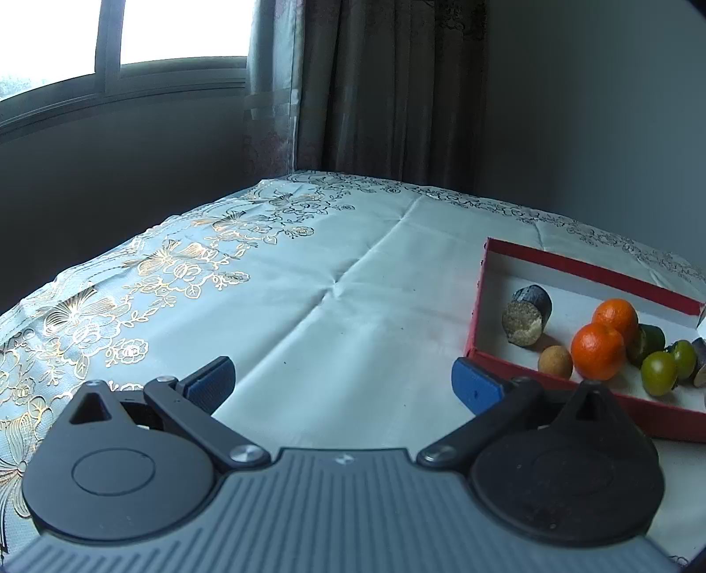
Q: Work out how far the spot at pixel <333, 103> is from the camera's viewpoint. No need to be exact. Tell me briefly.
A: Somewhere near 691 millimeters.
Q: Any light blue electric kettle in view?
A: No.
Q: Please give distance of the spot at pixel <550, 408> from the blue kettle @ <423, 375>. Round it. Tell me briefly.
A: No blue kettle in view, so I can't say.
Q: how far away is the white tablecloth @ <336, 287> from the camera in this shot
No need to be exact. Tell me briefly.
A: 278 millimeters.
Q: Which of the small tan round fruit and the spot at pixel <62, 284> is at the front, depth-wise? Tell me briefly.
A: Should be the small tan round fruit.
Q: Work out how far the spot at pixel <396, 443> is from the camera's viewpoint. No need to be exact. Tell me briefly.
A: Approximately 151 millimeters.
